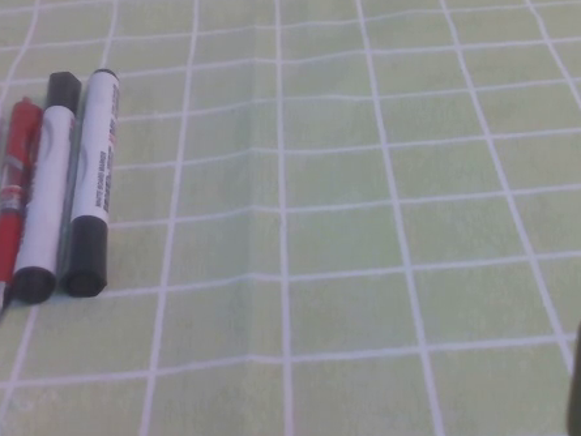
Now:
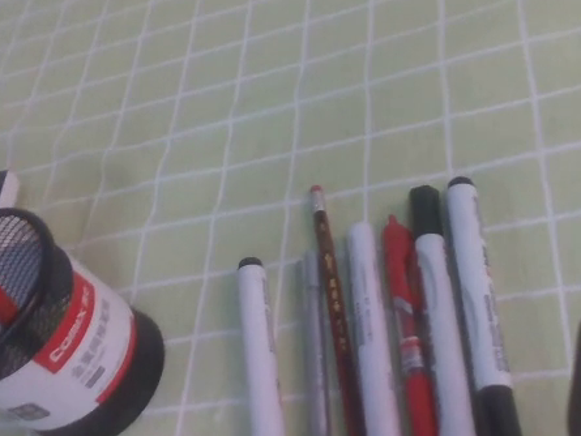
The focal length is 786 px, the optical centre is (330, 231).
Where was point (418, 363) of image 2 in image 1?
[13, 205]
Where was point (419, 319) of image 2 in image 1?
[28, 173]
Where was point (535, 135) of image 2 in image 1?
[188, 56]
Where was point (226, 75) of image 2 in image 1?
out of view
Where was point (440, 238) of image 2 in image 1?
[71, 112]
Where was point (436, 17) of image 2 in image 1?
out of view
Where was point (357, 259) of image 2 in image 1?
out of view
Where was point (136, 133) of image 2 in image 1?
out of view
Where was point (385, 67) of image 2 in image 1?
[61, 0]
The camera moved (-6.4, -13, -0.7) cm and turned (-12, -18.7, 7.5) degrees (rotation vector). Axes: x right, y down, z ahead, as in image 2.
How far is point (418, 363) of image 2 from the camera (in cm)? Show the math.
In image 1: (13, 205)
Lens distortion: small
With the camera's turn undone = (13, 205) rotated by (12, 18.7, -7.5) degrees = (270, 68)
Shift in y = 68 - 363 = -295 px
Pixels from centre = 68 - 231 = -163 px
Depth = (focal length × move down - pixels from centre × move ahead) / shift = (786 × (-13) - (-163) × (-0.7)) / (-295) = (-10218 - 114.1) / (-295) = -10332.1 / (-295) = 35.0 cm
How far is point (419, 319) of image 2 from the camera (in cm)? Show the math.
In image 1: (28, 173)
Lens distortion: small
With the camera's turn undone = (28, 173) rotated by (12, 18.7, -7.5) degrees = (278, 34)
Shift in y = 34 - 319 = -285 px
Pixels from centre = 34 - 231 = -197 px
Depth = (focal length × move down - pixels from centre × move ahead) / shift = (786 × (-13) - (-197) × (-0.7)) / (-285) = (-10218 - 137.9) / (-285) = -10355.9 / (-285) = 36.3 cm
